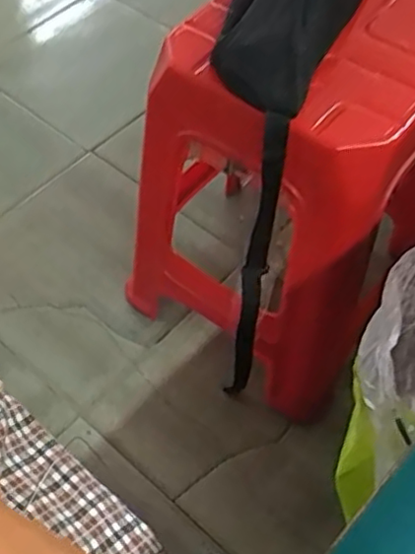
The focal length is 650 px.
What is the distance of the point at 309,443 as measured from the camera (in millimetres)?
930

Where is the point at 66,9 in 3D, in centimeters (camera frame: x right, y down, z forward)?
(-33.9, -63.9, 155.0)

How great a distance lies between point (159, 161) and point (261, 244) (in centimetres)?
17.6

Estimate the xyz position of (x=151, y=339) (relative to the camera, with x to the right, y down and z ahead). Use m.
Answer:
(-0.093, 0.104, 1.059)

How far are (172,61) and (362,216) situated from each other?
25.6 centimetres

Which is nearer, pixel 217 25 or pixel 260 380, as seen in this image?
pixel 217 25

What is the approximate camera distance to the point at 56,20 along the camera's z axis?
61.11 inches

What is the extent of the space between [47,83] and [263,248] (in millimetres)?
883

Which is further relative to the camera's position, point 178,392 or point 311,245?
point 178,392

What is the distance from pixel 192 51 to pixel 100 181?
1.892 feet

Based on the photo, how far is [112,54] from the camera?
1.440 meters

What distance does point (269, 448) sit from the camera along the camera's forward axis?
37.32 inches

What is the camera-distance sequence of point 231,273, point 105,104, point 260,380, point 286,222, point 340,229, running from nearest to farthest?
point 340,229
point 286,222
point 260,380
point 231,273
point 105,104

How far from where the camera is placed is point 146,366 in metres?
1.025

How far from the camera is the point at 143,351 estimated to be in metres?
1.038

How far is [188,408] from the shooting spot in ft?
3.237

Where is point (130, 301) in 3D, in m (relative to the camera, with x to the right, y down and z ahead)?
(-0.130, 0.041, 1.081)

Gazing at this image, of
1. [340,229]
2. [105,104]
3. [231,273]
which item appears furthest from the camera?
[105,104]

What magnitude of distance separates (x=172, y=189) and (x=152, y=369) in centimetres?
32.3

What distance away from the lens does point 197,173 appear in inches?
31.09

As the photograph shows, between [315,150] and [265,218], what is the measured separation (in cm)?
10.5

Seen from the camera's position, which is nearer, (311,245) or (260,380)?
(311,245)

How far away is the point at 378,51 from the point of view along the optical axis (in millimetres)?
744
